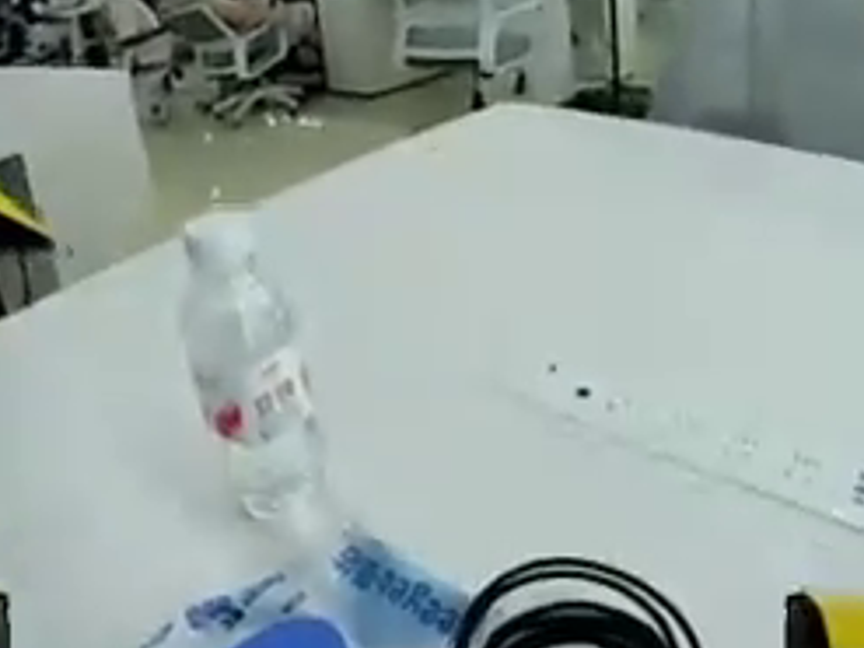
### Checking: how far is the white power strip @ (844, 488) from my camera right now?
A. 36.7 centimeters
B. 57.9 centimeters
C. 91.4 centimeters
A

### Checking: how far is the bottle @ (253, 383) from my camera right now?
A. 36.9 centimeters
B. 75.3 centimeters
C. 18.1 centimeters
A

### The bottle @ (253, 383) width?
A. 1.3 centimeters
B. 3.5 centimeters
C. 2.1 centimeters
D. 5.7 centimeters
D

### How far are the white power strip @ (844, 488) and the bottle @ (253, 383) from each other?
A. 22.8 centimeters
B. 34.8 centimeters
B

